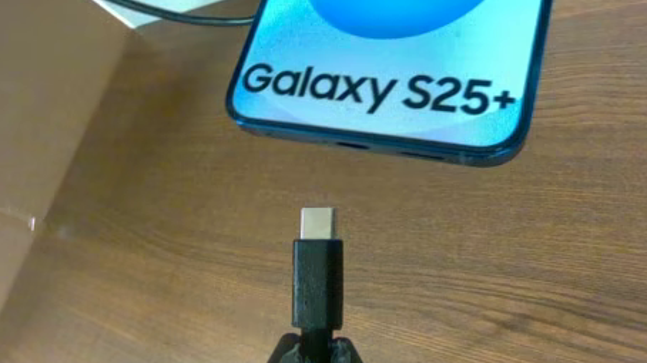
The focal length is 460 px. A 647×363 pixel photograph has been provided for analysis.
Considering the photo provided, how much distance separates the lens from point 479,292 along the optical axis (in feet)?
1.111

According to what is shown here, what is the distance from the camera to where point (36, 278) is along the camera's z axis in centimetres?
72.5

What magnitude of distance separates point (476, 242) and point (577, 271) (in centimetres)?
7.2

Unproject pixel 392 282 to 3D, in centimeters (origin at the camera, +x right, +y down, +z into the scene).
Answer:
(5.7, 8.4, 38.1)

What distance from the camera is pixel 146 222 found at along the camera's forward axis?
0.618m

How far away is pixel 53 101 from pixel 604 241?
0.847 m

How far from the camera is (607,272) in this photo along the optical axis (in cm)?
29.8

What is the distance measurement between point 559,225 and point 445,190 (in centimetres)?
9.4

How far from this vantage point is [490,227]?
355mm

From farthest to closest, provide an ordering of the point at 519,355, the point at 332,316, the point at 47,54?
the point at 47,54
the point at 519,355
the point at 332,316

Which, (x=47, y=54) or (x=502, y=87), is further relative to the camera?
(x=47, y=54)

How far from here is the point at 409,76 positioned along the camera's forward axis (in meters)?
0.108

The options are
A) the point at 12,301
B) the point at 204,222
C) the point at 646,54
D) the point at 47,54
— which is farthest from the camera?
the point at 47,54

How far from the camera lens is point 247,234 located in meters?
0.500

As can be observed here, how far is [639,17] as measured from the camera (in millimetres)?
360

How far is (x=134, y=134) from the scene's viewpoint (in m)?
0.743

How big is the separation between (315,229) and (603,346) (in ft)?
0.882

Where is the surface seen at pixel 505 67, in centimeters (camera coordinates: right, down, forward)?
(4.0, -2.5, 10.2)

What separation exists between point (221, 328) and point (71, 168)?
1.721 ft

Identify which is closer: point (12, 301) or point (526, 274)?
point (526, 274)

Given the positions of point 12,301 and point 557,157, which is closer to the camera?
point 557,157

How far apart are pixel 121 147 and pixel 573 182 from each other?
65.9cm

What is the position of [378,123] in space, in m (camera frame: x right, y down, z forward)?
(0.013, -0.013, 0.107)
